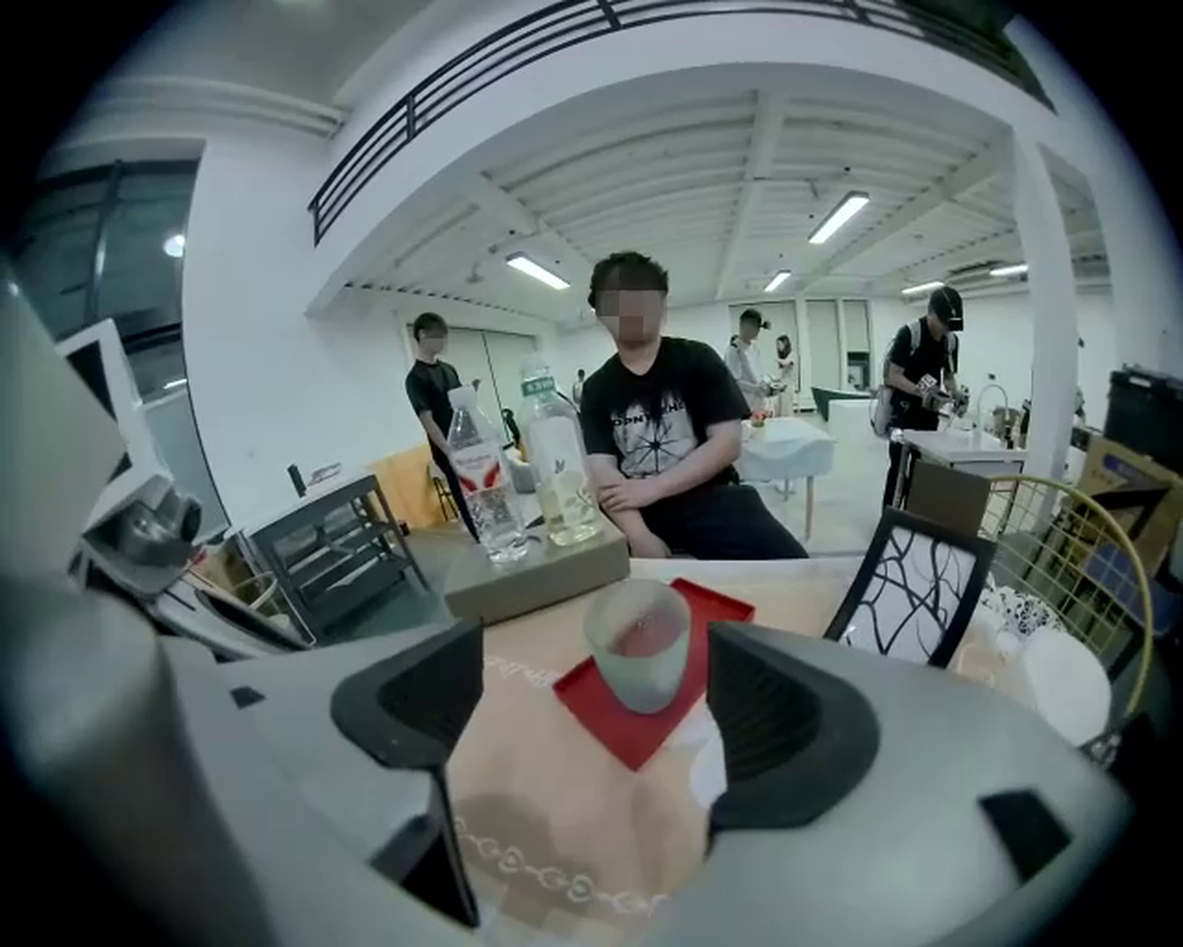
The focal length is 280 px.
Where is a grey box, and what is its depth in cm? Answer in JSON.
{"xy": [490, 592], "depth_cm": 31.3}
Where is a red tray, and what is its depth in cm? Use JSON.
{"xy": [631, 735], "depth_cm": 17.5}
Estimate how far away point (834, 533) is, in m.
1.560
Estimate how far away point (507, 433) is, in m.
4.024
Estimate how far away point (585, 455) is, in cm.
35.0
